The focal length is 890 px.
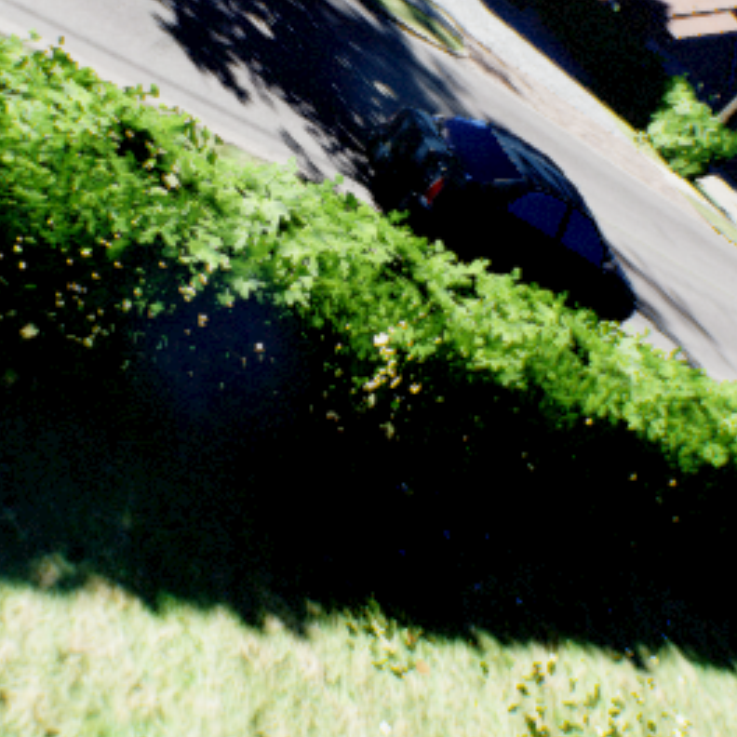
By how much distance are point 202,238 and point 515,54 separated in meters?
24.5

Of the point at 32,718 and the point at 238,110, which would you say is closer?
the point at 32,718

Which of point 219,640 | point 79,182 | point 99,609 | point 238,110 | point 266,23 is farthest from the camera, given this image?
point 266,23

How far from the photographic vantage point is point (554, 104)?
25000 millimetres

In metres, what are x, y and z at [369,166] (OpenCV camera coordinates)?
(0.01, -2.91, 12.22)

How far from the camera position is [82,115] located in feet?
16.2

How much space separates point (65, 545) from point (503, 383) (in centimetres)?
314

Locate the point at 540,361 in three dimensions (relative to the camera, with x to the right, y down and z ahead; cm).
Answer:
(126, -12, 684)

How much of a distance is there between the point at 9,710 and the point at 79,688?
15.3 inches

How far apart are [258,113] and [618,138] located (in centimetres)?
2109

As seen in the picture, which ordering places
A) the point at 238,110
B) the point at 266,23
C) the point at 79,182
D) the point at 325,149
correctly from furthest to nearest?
1. the point at 266,23
2. the point at 325,149
3. the point at 238,110
4. the point at 79,182

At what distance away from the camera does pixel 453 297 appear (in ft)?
23.3

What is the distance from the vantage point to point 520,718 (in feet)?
23.3

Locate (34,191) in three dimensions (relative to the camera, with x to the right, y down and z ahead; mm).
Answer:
(-1643, -889, 4219)

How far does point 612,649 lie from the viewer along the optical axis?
28.1 feet

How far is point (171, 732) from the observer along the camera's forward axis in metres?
5.05

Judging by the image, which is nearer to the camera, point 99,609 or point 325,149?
point 99,609

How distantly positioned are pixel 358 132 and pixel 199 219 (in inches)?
325

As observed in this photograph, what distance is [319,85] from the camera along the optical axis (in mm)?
12971

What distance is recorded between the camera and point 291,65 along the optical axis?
12712mm

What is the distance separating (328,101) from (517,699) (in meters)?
8.56

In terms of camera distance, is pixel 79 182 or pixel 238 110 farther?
pixel 238 110

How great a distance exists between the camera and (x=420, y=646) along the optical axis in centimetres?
682
